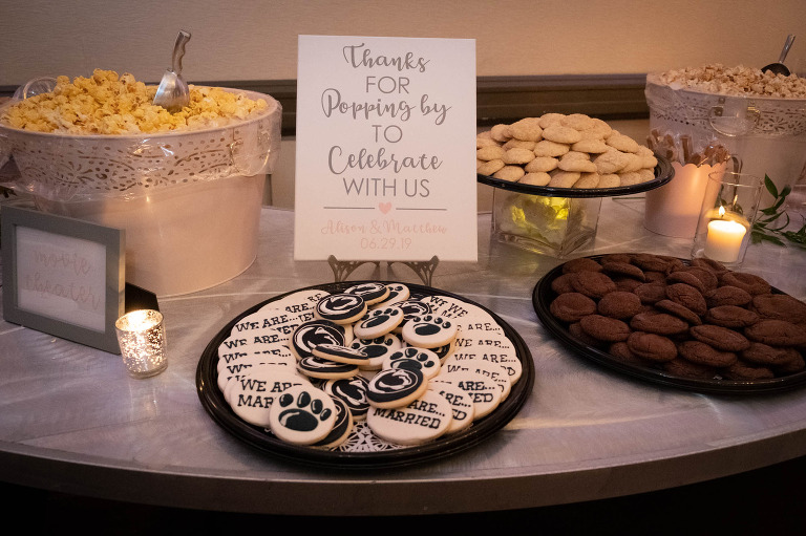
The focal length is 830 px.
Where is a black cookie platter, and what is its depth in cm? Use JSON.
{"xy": [360, 457], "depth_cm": 68.1}
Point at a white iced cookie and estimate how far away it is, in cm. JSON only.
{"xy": [412, 420], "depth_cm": 71.0}
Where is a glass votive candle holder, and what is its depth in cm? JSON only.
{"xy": [727, 217], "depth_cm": 108.9}
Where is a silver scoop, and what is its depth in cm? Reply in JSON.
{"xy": [174, 80], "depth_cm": 92.9}
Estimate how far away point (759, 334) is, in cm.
80.6
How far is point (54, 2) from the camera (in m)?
1.47
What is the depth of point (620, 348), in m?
0.81
